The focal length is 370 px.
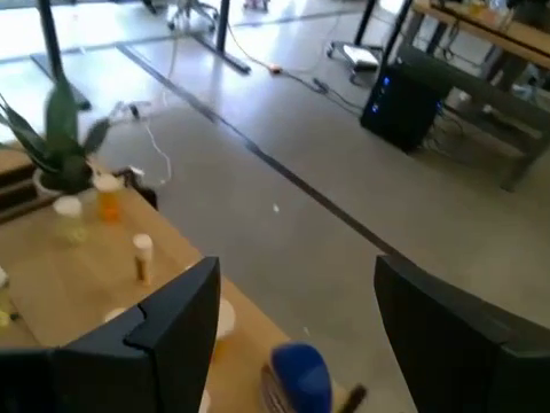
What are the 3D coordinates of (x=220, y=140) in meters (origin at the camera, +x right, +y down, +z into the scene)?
(-0.353, -0.427, 2.402)

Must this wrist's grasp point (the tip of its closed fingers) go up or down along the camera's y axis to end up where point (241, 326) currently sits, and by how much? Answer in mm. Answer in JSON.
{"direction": "down", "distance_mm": 116}

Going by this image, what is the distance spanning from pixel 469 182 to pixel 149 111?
2.280 metres

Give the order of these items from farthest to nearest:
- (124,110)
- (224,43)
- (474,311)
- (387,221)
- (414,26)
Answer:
(224,43)
(414,26)
(124,110)
(387,221)
(474,311)

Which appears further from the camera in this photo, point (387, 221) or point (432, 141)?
point (432, 141)

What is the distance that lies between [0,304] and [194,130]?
2220mm

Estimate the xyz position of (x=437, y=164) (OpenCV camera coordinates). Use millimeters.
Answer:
(1188, -307, 2742)

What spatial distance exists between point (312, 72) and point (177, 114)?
59.79 inches

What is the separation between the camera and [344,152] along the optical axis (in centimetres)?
261.0

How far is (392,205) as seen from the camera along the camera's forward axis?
228.0 cm

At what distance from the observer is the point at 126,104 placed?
2465mm

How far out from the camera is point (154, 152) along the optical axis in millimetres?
2173

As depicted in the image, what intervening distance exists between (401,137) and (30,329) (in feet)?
9.429

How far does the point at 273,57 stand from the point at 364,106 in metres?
1.001

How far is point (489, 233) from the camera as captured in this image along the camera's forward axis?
2296mm

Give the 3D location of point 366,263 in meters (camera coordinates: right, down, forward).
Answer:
(0.462, 0.288, 1.898)

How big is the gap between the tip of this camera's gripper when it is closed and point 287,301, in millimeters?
1570

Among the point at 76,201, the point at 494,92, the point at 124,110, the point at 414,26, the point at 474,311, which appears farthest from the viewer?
the point at 414,26

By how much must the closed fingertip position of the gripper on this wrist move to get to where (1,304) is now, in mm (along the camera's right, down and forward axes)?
(-229, 60, 182)

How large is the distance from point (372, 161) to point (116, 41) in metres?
2.345

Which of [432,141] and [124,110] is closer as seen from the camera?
[124,110]

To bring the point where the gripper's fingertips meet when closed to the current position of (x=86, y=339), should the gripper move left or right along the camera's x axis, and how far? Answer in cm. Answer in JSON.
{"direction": "left", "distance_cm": 4.0}

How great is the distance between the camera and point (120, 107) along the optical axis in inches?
95.50

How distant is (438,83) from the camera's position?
8.686 ft

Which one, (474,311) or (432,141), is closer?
(474,311)

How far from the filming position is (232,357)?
0.389 m

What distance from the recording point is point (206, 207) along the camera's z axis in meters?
1.941
